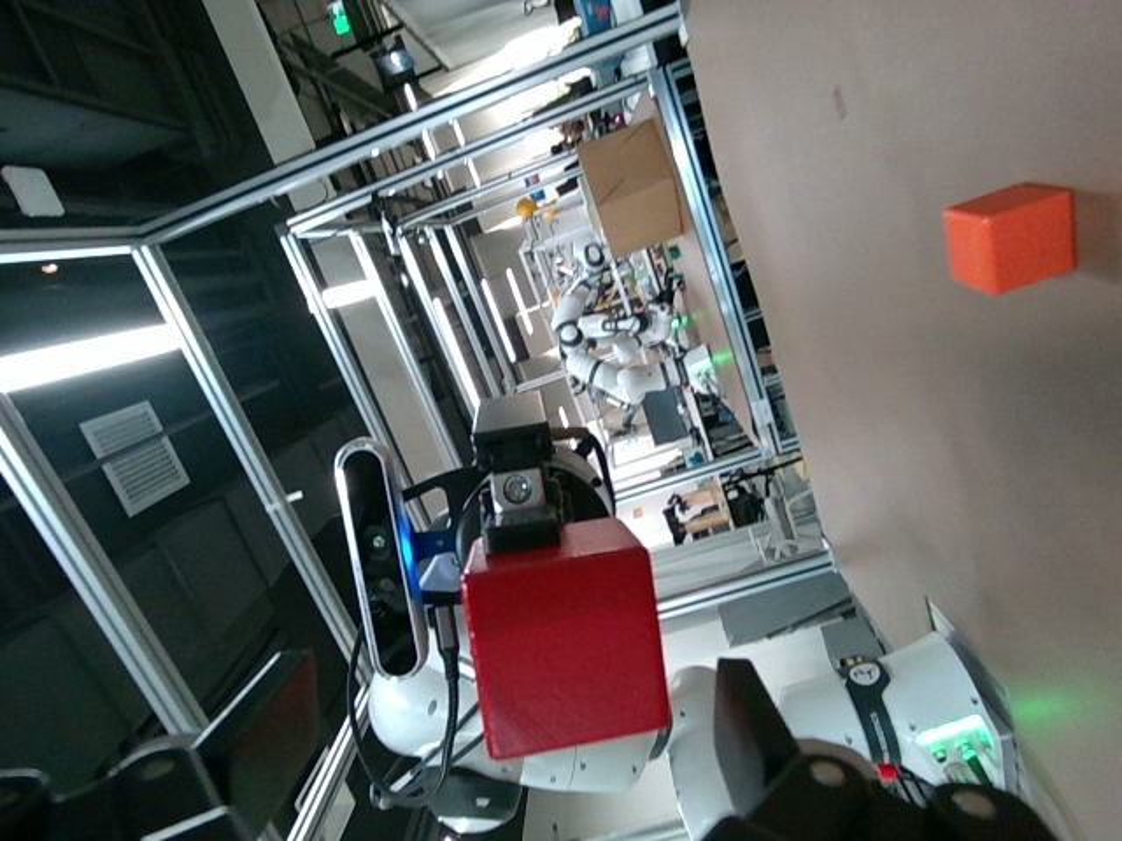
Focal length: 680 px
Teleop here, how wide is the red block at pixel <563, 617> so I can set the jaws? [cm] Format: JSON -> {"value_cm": 7.7}
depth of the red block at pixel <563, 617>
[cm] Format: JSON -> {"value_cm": 27.3}
